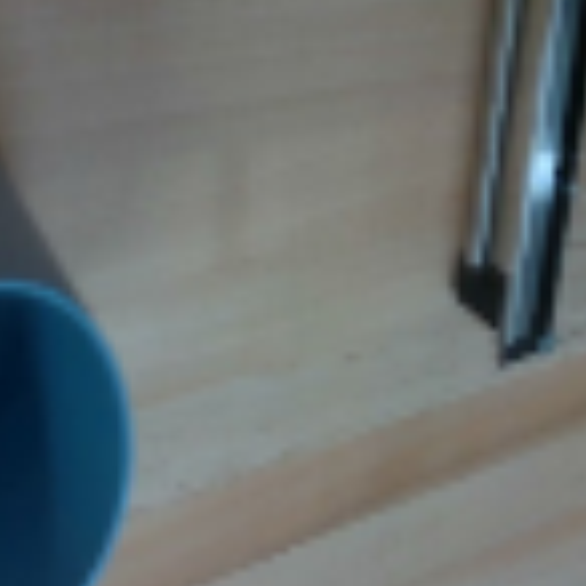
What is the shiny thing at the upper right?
Metal bars with a black end piece
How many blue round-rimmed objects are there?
One
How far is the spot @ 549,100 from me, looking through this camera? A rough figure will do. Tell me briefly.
That's 401 mm.
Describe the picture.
A blurry close-up of a pale wood-grain surface, with a round-rimmed blue object at the lower left and shiny metal bars with a black end at the upper right.
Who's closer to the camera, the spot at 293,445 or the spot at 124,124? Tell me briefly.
the spot at 124,124
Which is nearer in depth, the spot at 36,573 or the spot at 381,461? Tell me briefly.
The spot at 36,573, I think.
